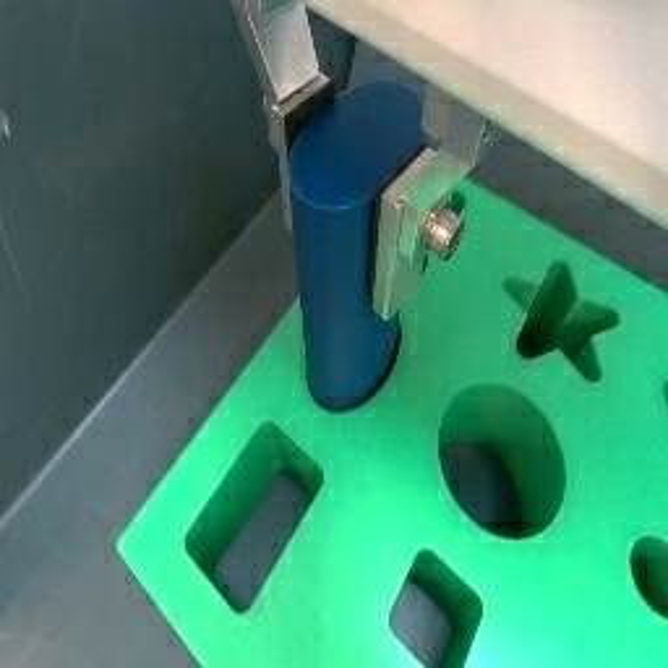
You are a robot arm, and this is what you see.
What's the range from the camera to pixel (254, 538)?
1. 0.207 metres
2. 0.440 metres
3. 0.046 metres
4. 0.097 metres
1. 0.207 metres
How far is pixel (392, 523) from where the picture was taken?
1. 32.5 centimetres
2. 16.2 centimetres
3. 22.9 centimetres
2. 16.2 centimetres
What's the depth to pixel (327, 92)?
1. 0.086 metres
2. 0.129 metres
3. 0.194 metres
2. 0.129 metres
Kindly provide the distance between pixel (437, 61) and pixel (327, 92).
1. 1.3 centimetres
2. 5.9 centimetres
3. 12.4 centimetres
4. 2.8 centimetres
2. 5.9 centimetres
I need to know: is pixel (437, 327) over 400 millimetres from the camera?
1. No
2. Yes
1. No
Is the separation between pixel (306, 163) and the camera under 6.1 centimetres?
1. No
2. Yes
1. No
